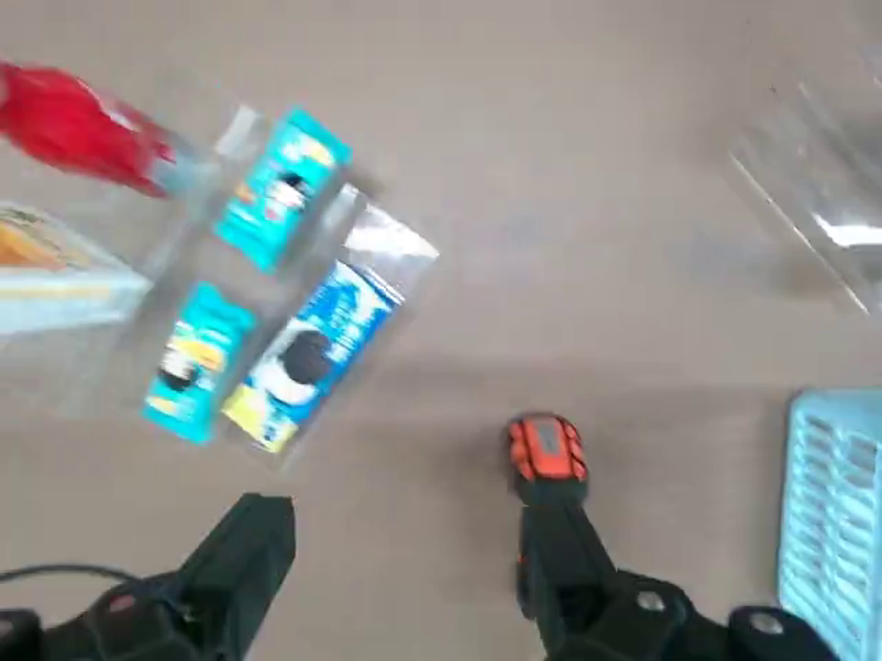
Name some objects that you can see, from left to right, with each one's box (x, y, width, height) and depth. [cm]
clear plastic container: [0, 66, 269, 346], 56.6 cm
red plastic bottle: [0, 62, 193, 135], 26.5 cm
white food box: [0, 201, 150, 135], 31.3 cm
blue cookie package: [143, 282, 112, 163], 43.3 cm
blue cookie package: [215, 110, 136, 161], 42.2 cm
blue cookie package: [223, 260, 175, 194], 47.6 cm
clear plastic container: [732, 85, 150, 229], 54.2 cm
light blue plastic basket: [779, 390, 103, 271], 49.5 cm

